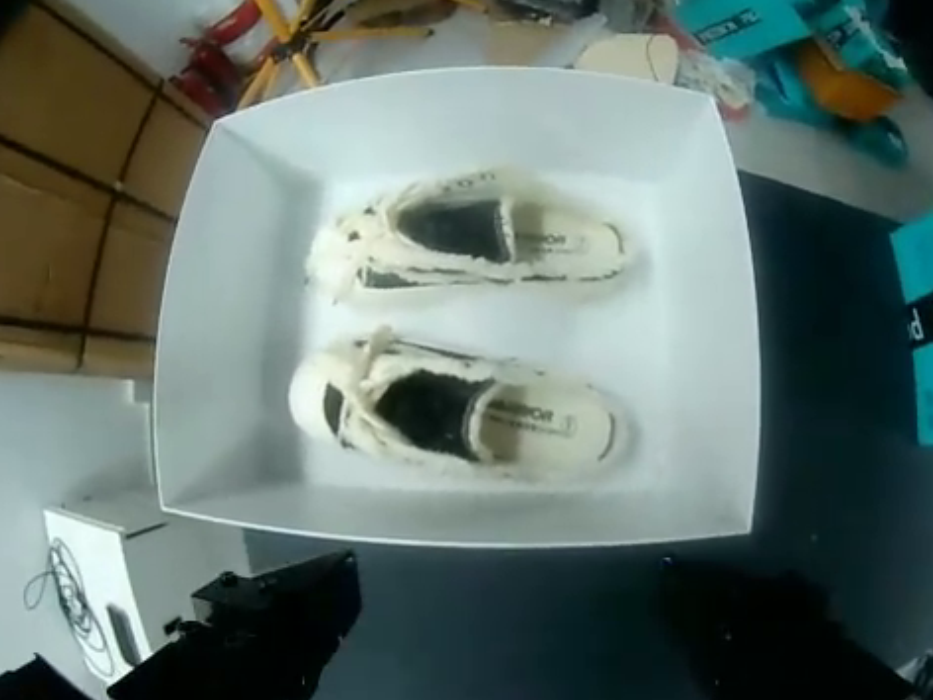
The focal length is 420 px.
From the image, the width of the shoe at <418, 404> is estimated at 70 millimeters.
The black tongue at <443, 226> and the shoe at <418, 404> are 130 millimeters apart.
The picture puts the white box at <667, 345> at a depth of 343 millimeters.
